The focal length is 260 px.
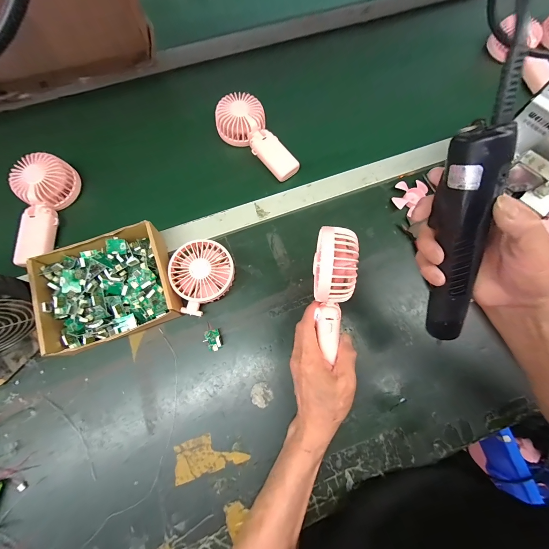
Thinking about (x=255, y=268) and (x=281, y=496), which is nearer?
(x=281, y=496)

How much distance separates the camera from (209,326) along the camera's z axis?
0.363 meters

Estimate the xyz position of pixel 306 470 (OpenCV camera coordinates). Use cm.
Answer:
(3.4, 21.1, 27.5)

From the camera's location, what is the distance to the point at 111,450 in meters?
0.327

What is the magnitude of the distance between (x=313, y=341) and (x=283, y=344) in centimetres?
8.2

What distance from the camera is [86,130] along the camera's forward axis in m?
0.459

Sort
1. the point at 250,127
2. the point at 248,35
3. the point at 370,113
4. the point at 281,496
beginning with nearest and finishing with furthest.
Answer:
the point at 281,496
the point at 250,127
the point at 248,35
the point at 370,113

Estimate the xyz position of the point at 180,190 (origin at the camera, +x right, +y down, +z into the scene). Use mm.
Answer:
(-203, -180, 550)

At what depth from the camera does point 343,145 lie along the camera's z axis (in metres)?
0.681

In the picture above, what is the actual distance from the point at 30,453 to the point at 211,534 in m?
0.251

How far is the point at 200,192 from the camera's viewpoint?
0.574 meters

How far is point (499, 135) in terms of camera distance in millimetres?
172

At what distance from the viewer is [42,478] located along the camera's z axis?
318 millimetres

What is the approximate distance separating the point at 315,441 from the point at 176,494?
193 millimetres

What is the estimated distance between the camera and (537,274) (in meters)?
0.203

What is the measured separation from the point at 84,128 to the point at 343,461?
2.225 ft

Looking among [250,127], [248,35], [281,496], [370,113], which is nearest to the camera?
[281,496]

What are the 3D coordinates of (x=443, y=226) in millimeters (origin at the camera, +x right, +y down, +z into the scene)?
(146, -42, 220)

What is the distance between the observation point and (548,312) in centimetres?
22.8

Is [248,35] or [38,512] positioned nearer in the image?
[38,512]

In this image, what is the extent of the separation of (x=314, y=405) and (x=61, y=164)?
1.699 feet

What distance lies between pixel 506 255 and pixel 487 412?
10.37 inches

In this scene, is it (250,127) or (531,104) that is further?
(250,127)
